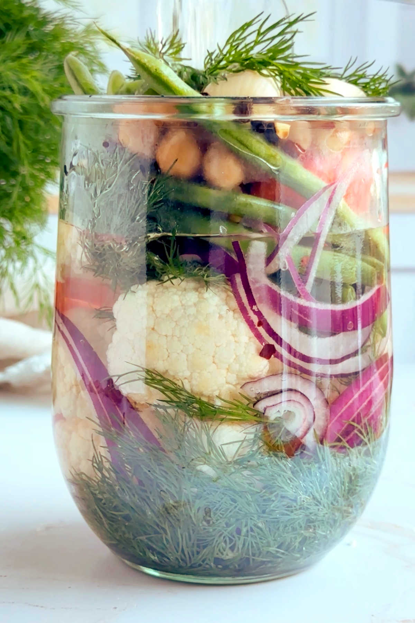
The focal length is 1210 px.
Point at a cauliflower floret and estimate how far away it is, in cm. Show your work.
Location: (184, 339)
Edge pixels: (116, 321), (268, 361)
Size in the image = √((268 − 116)² + (361 − 321)²) = 157 px
Real size ≈ 4.6 cm
Depth = focal length × real size ÷ size in the image = 1210 × 4.6 ÷ 157 = 35.5 cm
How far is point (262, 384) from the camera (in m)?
0.353
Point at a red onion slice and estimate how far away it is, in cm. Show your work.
Location: (279, 351)
Edge pixels: (229, 280), (348, 374)
Size in the image = √((348 − 229)² + (374 − 280)²) = 152 px
Real size ≈ 4.4 cm
Depth = focal length × real size ÷ size in the image = 1210 × 4.4 ÷ 152 = 35.0 cm
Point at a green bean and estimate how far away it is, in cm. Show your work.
Location: (247, 141)
Edge pixels: (100, 28), (386, 245)
Size in the image = √((386 − 100)² + (245 − 28)²) = 359 px
Real size ≈ 10.4 cm
Depth = focal length × real size ÷ size in the image = 1210 × 10.4 ÷ 359 = 35.1 cm
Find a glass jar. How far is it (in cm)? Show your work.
Location: (221, 327)
Edge pixels: (217, 582), (225, 100)
Size in the image = √((225 − 217)² + (582 − 100)²) = 482 px
Real size ≈ 14.3 cm
Depth = focal length × real size ÷ size in the image = 1210 × 14.3 ÷ 482 = 35.9 cm
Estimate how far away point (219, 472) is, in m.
0.357
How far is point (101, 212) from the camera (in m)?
0.364
